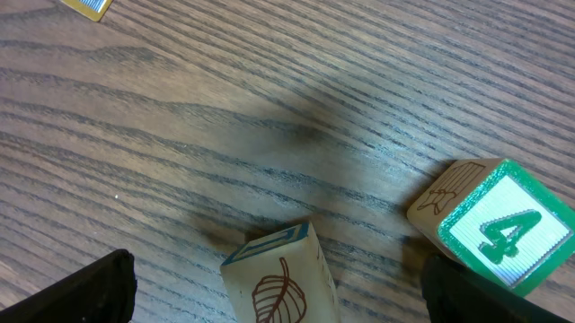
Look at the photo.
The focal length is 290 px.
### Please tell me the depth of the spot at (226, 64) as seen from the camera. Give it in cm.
12.3 cm

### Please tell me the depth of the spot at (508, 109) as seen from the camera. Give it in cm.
10.8 cm

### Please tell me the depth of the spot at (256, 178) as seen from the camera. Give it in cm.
12.0 cm

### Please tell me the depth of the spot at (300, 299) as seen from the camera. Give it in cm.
8.6 cm

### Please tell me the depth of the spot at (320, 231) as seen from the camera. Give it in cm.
11.7 cm

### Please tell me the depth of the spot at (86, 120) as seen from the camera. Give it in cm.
13.1 cm

